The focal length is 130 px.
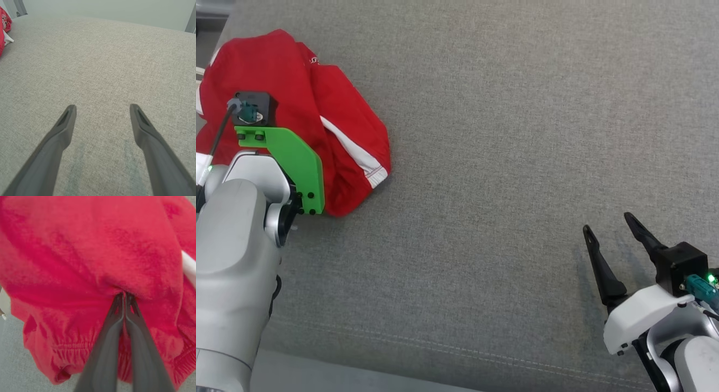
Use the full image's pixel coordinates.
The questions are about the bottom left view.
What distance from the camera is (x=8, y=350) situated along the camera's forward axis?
0.20 m

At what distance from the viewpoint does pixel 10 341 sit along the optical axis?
8.04 inches

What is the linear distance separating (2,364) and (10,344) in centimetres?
3.2

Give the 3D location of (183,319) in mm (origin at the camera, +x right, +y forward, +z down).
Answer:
(70, 100, 21)

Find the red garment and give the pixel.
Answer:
[99,255]

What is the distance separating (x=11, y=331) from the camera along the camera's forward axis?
0.21 meters

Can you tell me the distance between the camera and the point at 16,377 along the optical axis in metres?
0.19

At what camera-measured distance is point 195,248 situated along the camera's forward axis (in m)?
0.09

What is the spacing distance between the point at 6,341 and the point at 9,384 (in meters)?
0.06

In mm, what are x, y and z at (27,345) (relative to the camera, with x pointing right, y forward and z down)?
(-77, 161, 57)

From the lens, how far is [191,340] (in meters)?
0.10

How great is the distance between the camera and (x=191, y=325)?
0.330 feet

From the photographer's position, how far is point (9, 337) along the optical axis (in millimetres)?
207
